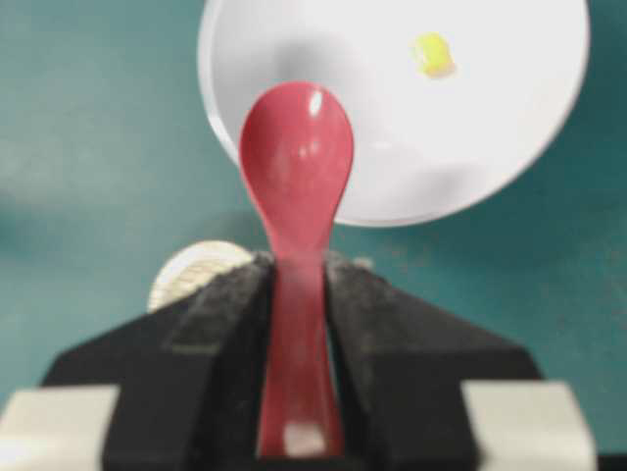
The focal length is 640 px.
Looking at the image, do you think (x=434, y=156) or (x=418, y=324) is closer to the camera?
(x=418, y=324)

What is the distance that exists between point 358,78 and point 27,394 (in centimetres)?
26.7

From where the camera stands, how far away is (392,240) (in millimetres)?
313

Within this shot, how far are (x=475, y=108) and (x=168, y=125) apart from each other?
160 millimetres

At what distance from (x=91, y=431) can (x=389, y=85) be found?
27.0 centimetres

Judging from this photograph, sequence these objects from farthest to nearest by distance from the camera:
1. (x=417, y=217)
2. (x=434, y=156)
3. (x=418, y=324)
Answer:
(x=434, y=156)
(x=417, y=217)
(x=418, y=324)

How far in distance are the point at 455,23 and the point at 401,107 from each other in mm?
48

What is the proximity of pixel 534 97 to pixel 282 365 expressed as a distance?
0.561 feet

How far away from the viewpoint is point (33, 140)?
356 mm

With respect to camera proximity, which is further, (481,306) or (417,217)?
(481,306)

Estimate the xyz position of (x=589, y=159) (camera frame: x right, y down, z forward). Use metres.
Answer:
(0.132, -0.040, 0.301)

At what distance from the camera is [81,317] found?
336 millimetres

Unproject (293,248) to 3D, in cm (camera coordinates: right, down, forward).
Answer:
(-0.4, 0.1, 16.5)

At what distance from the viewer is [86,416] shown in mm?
72

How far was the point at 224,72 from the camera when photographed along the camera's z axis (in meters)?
0.278

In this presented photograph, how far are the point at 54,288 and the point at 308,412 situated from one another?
239 millimetres

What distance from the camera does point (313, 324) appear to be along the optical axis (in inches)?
6.14

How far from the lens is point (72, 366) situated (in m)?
0.082

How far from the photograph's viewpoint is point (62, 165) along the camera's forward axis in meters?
0.351

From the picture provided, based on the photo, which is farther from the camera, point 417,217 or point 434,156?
point 434,156

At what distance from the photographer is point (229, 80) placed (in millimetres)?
280

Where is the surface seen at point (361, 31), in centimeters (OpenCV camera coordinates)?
(2.6, -10.6, 31.8)

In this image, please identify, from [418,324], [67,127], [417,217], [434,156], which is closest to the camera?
[418,324]
